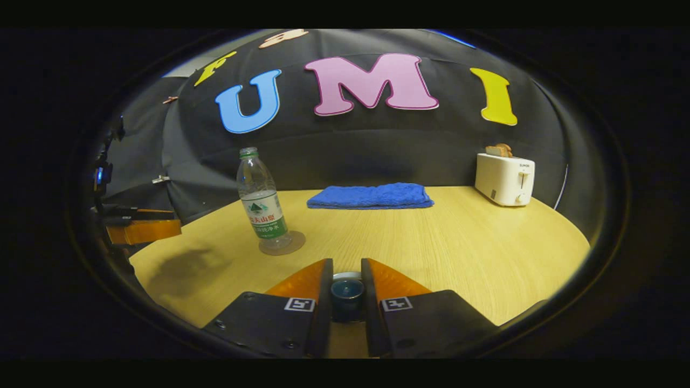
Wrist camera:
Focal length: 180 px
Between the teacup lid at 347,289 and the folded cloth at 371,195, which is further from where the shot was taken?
That's the folded cloth.
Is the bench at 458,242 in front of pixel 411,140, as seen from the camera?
yes
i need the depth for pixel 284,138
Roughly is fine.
Looks like 578 millimeters.
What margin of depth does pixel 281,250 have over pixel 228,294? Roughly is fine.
That's about 127 millimeters.
